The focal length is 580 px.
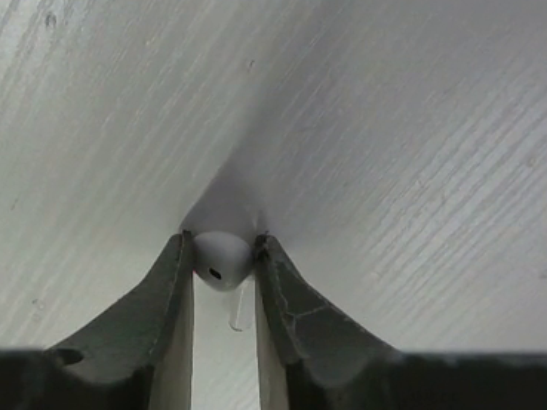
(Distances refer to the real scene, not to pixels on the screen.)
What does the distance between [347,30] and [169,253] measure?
0.062 metres

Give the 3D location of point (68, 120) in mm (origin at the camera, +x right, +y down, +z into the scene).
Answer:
(-48, -20, 131)

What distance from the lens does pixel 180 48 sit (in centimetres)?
12.3

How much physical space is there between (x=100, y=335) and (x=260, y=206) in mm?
69

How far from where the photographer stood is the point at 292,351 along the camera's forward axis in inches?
3.07

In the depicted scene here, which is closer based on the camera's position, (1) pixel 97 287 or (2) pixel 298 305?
(2) pixel 298 305

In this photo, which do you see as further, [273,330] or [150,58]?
[150,58]

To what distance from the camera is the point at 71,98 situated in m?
0.128

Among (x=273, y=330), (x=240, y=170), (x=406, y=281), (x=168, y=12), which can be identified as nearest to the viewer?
(x=273, y=330)

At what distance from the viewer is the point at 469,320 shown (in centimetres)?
16.9

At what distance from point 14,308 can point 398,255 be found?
0.107 metres

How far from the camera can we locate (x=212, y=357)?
17.2 cm

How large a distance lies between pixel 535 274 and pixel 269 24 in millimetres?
99

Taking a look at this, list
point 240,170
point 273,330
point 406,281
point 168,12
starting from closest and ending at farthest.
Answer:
point 273,330, point 168,12, point 240,170, point 406,281

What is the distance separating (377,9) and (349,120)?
0.084 ft

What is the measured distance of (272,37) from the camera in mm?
123

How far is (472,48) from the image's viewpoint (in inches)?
4.98

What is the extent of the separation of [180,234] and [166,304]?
0.152 ft

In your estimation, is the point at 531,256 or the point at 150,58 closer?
the point at 150,58

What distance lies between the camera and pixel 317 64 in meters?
0.127

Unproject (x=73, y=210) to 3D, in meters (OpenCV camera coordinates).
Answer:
(-0.051, 0.001, 0.143)

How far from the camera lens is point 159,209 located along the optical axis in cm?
14.4

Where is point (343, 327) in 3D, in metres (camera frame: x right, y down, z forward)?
(0.010, 0.018, 0.089)
